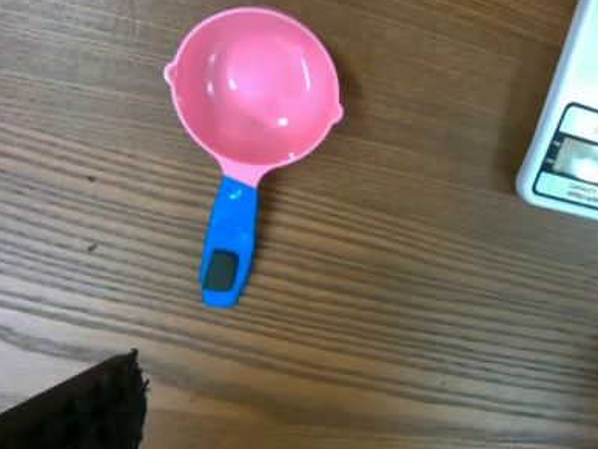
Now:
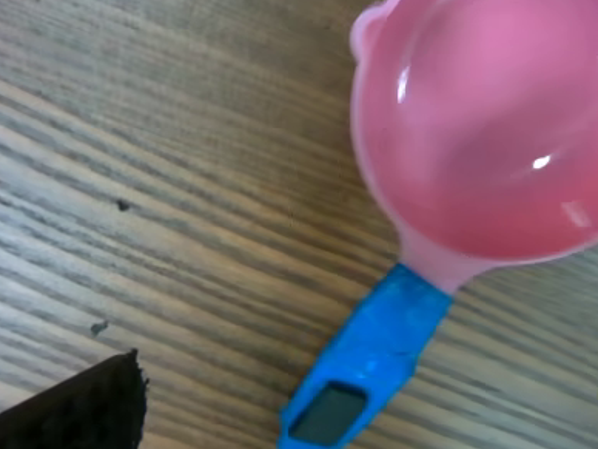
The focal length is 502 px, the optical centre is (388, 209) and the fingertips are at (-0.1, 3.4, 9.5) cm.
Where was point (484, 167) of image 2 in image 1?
[262, 125]
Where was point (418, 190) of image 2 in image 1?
[228, 141]
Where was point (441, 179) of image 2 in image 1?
[243, 135]
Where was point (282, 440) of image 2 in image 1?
[203, 293]
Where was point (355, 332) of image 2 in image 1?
[216, 218]
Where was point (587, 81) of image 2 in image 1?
[294, 78]
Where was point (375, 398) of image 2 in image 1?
[242, 256]
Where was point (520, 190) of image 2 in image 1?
[274, 133]
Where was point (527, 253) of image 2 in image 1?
[283, 160]
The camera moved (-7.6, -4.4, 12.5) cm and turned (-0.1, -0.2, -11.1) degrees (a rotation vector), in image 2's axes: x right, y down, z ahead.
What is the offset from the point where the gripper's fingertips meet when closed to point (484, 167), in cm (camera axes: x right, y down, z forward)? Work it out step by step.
Same point in image 1: (262, 125)
Lens distortion: small
With the camera's turn undone = (262, 125) rotated by (0.1, 0.2, 11.1) degrees = (282, 102)
Shift in x = 282 − 484 = -202 px
Pixels from centre = 282 − 388 = -106 px
Depth = (focal length × move right − pixels from centre × move ahead) / shift = (502 × (-7.6) − (-106) × 12.5) / (-202) = (-3815.2 − (-1325)) / (-202) = -2490.2 / (-202) = 12.3 cm
Right of the camera = (x − centre x) × depth / focal length = (484 − 388) × 12.3 / 502 = 2.4 cm
Down from the camera = (y − centre y) × depth / focal length = (167 − 209) × 12.3 / 502 = -1.0 cm
From the fingertips = (right, down, depth) − fingertips = (2.4, -1.0, 12.3) − (-0.1, 3.4, 9.5) = (2.5, -4.4, 2.8) cm
Between the fingers? no
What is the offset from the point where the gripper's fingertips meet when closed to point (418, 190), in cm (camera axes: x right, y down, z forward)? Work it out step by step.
Same point in image 1: (228, 141)
Lens distortion: small
With the camera's turn undone = (228, 141) rotated by (0.1, 0.2, 11.1) degrees = (246, 111)
Shift in x = 246 − 418 = -172 px
Pixels from centre = 246 − 388 = -142 px
Depth = (focal length × move right − pixels from centre × move ahead) / shift = (502 × (-7.6) − (-142) × 12.5) / (-172) = (-3815.2 − (-1775)) / (-172) = -2040.2 / (-172) = 11.9 cm
Right of the camera = (x − centre x) × depth / focal length = (418 − 388) × 11.9 / 502 = 0.7 cm
Down from the camera = (y − centre y) × depth / focal length = (190 − 209) × 11.9 / 502 = -0.5 cm
From the fingertips = (right, down, depth) − fingertips = (0.7, -0.5, 11.9) − (-0.1, 3.4, 9.5) = (0.8, -3.9, 2.4) cm
Between the fingers? no
